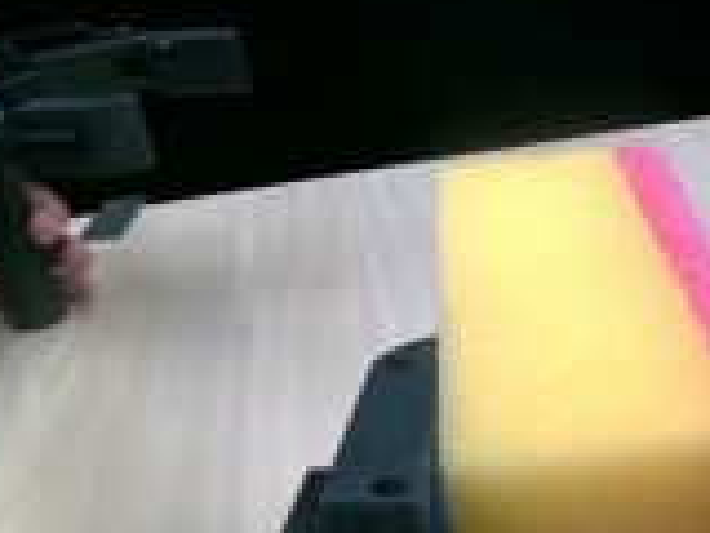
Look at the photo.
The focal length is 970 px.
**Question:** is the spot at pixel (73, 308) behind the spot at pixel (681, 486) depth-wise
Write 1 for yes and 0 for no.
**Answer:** 1

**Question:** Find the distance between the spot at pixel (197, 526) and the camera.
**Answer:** 11.5 inches

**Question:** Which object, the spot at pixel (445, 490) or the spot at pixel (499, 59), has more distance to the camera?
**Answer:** The spot at pixel (499, 59)

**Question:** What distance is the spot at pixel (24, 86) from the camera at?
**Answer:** 15.3 inches

